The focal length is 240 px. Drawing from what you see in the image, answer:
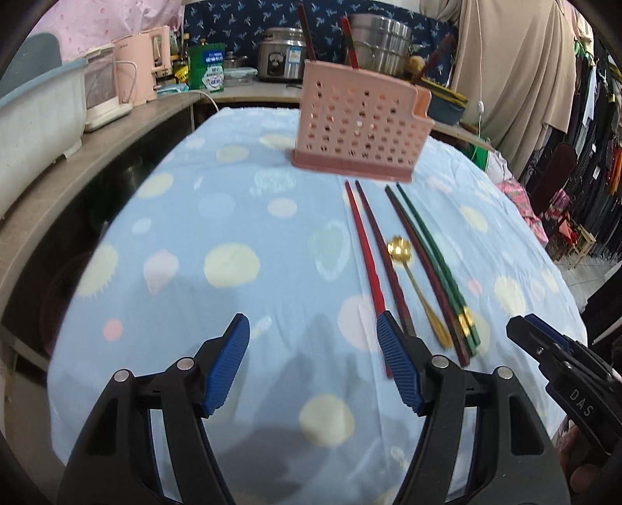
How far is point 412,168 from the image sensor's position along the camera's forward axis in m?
0.321

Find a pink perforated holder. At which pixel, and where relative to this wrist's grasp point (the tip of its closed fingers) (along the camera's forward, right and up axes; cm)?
(361,128), offset (13.5, 6.2, 18.8)

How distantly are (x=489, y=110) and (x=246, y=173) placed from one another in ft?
4.693

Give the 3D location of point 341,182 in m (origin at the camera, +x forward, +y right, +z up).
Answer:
(0.297, 0.039, 0.089)

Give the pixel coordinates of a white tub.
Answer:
(35, 116)

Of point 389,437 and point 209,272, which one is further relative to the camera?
point 209,272

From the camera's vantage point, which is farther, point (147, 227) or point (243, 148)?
point (243, 148)

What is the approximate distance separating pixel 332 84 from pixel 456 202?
0.245 metres

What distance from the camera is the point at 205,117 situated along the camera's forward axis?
2.195ft

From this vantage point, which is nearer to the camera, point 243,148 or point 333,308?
point 333,308

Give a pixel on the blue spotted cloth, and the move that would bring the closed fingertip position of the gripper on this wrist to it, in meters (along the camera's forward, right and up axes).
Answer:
(218, 217), offset (0.093, -0.092, 0.069)

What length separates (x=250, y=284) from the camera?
0.584ft

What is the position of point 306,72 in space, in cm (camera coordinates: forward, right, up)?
(21.8, -0.6, 20.5)

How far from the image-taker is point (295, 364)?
142 millimetres

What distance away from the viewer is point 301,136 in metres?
0.279

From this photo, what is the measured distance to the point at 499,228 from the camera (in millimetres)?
294

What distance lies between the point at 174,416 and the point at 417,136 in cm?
35.8

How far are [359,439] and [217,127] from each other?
1.613 ft

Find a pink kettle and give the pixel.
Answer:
(143, 65)

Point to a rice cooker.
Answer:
(281, 53)

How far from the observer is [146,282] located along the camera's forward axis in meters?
0.161

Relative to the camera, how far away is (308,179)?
29.0 cm

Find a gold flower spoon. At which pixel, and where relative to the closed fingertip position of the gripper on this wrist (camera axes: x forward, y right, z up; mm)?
[400, 248], offset (87, 85, 38)
